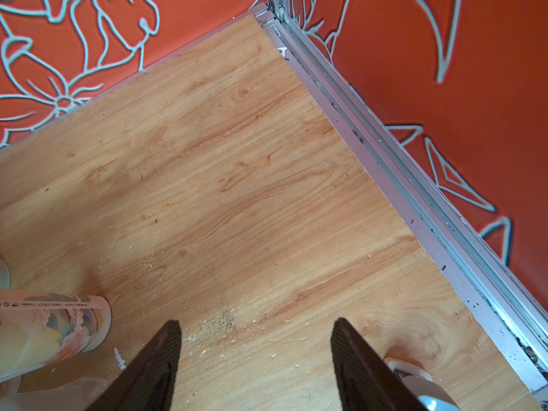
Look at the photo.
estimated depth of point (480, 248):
12 in
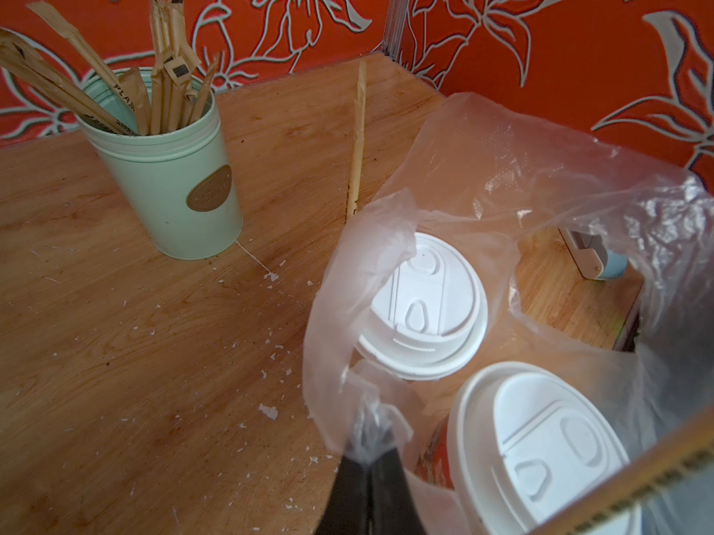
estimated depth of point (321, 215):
17 in
